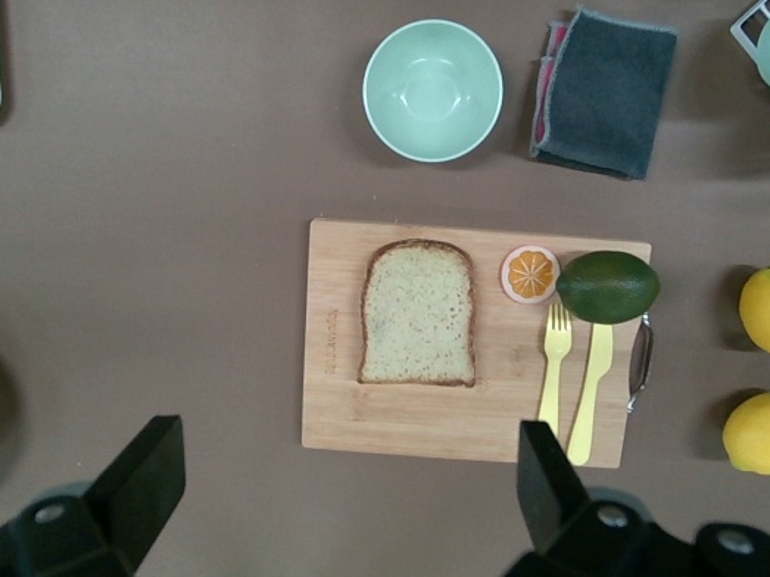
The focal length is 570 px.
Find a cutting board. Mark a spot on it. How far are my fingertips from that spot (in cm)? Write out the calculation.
Where the fingertips would meet: at (356, 433), depth ≈ 16.4 cm
Cutting board: at (398, 418), depth ≈ 58.5 cm
Forward = object depth − fingertip depth = 58.5 − 16.4 = 42.1 cm
Right of the fingertips ≈ 1.5 cm
Down from the fingertips ≈ 13.8 cm
Straight-line distance = √(forward² + right² + down²) = √(42.1² + 1.5² + 13.8²) = 44.3 cm
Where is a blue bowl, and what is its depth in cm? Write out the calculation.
Position in the image: (435, 90)
Opposite edges: (432, 19), (432, 161)
Apparent size = 161 − 19 = 142 px
True size ≈ 12.2 cm
Depth = focal length × true size / apparent size = 570 × 12.2 / 142 = 49.0 cm
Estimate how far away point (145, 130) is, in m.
0.56
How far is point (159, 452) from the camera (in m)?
0.14
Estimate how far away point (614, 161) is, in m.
0.53
